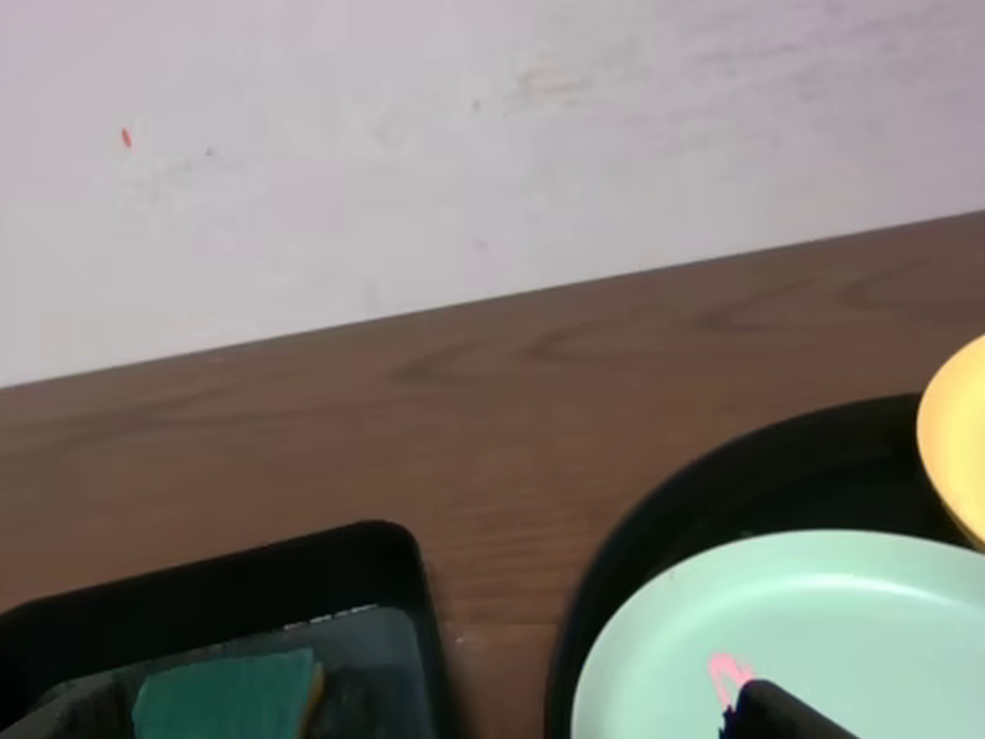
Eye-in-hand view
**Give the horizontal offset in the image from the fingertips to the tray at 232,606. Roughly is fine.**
Estimate: 8cm to the left.

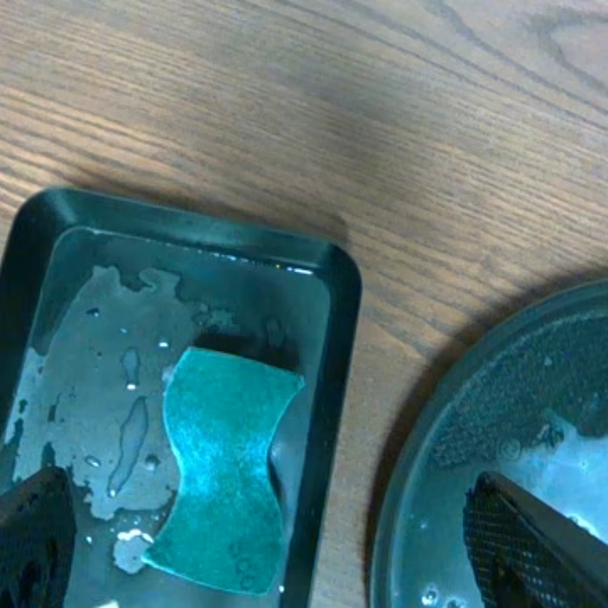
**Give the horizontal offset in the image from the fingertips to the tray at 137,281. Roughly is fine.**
Estimate: 8cm to the left.

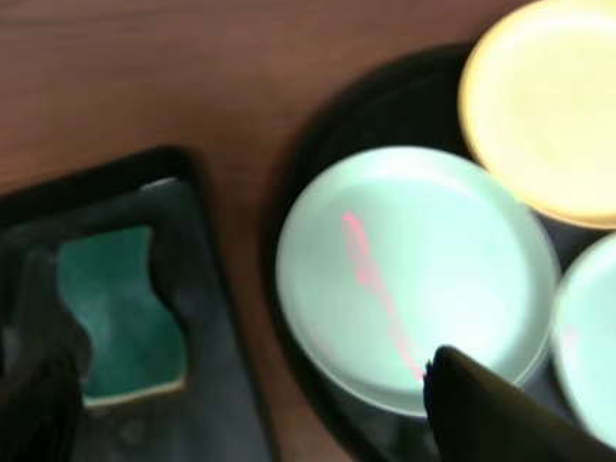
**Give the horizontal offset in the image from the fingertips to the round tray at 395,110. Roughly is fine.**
Estimate: 12cm to the right.

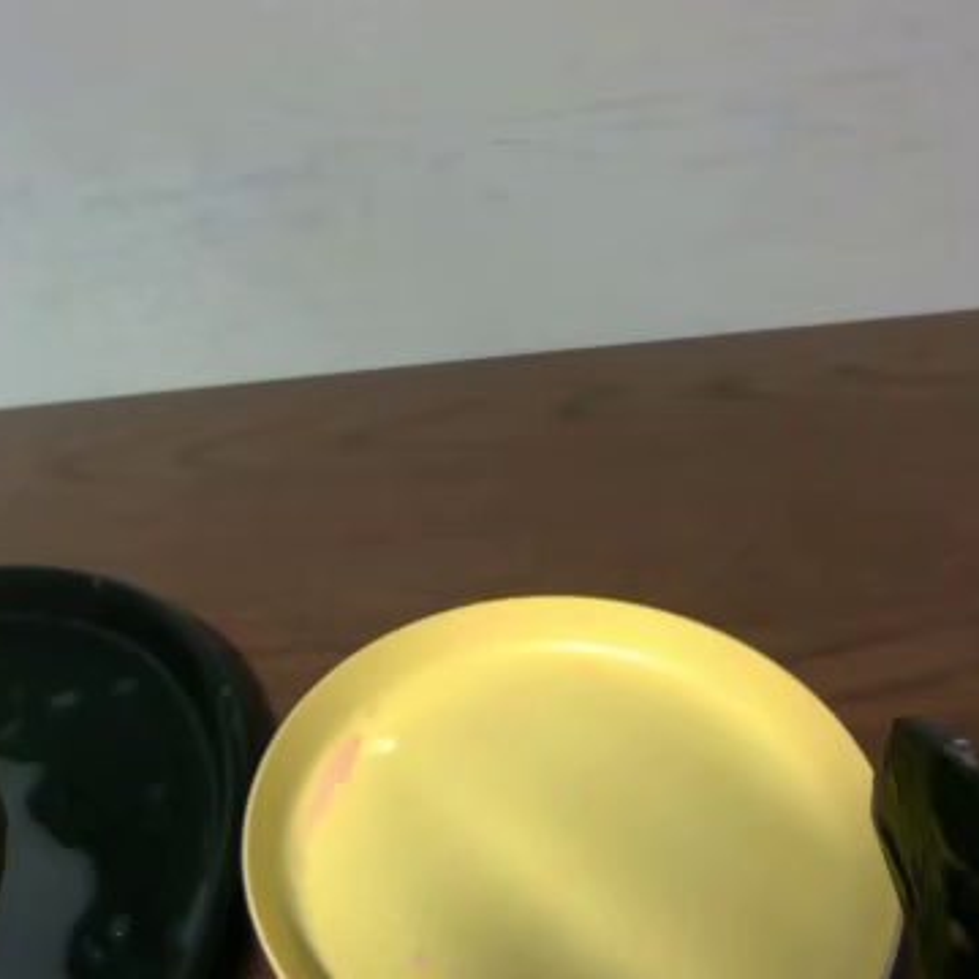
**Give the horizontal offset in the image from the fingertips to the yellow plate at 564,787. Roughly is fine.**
Estimate: 5cm to the right.

